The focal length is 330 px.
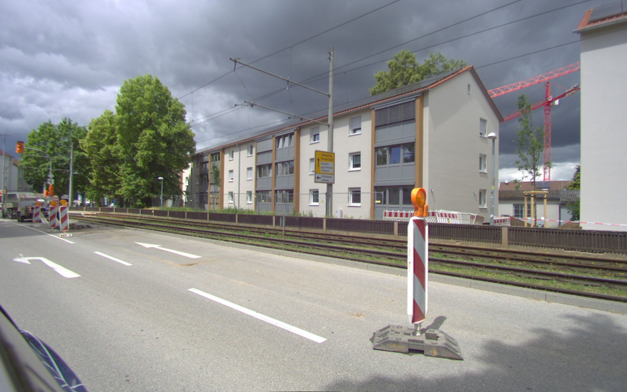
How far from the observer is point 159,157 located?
4051 centimetres

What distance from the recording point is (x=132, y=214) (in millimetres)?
37861

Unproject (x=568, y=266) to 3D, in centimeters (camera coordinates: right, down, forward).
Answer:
(606, 162, 759)

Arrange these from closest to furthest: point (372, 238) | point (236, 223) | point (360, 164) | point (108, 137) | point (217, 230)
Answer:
1. point (372, 238)
2. point (217, 230)
3. point (236, 223)
4. point (360, 164)
5. point (108, 137)

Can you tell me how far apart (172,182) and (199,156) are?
7.05 m

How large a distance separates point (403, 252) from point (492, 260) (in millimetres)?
2512

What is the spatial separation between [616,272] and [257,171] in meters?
30.4

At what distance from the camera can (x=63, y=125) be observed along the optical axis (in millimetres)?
54537

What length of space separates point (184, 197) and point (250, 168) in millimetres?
21949

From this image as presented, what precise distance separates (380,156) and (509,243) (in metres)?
12.8

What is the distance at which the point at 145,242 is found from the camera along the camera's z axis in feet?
40.0

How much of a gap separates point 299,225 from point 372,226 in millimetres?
4602

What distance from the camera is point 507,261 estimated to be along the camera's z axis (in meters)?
8.34

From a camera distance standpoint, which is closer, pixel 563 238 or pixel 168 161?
pixel 563 238

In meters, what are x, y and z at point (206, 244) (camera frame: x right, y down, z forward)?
(-3.47, 1.65, 11.06)

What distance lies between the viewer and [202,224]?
23.6m

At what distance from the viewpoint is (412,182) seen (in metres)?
19.8

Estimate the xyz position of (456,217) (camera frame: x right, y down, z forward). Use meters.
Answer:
(8.69, 1.29, 19.18)

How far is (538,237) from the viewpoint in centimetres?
1008

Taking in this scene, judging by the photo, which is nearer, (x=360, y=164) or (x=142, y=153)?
(x=360, y=164)

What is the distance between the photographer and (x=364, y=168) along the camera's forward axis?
23.5 metres

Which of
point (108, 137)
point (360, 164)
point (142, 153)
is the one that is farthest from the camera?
point (108, 137)

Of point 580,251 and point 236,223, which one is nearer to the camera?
point 580,251
